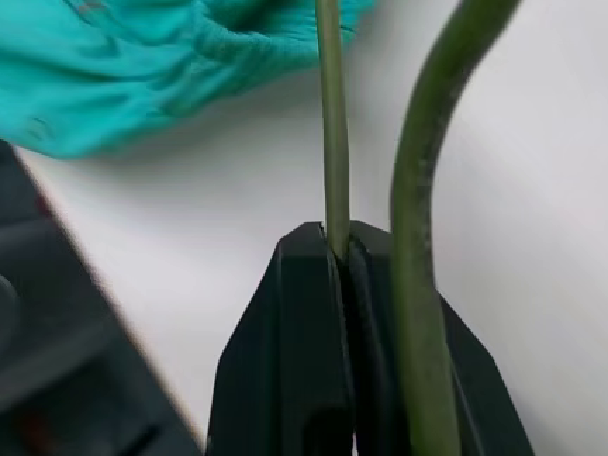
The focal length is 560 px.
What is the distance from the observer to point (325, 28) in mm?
87

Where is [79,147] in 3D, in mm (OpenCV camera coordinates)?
(-55, -20, 134)

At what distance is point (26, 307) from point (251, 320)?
260mm

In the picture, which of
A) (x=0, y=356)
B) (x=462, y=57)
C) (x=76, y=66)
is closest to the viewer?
(x=462, y=57)

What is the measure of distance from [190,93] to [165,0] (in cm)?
2.9

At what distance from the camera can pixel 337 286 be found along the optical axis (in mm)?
73

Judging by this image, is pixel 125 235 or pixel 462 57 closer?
pixel 462 57

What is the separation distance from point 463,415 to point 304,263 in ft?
0.087

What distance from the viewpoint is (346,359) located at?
0.064m

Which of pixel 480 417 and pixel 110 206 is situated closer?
pixel 480 417

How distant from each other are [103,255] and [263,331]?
0.087 meters

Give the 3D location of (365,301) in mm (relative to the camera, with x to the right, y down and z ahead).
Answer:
(8, 9, 71)

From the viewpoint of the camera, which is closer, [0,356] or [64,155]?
[64,155]

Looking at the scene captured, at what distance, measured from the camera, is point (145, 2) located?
0.137 metres

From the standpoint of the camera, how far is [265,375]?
64 millimetres

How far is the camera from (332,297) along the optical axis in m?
0.071

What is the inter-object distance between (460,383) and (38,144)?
0.374 ft

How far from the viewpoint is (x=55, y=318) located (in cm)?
30.5

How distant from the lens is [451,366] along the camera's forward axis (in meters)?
0.067

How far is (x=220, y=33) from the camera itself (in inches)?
4.83

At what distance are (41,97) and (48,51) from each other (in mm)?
12

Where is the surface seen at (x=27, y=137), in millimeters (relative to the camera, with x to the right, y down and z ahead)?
(-69, -22, 133)

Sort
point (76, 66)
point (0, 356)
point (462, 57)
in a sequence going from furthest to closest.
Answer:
point (0, 356) > point (76, 66) > point (462, 57)
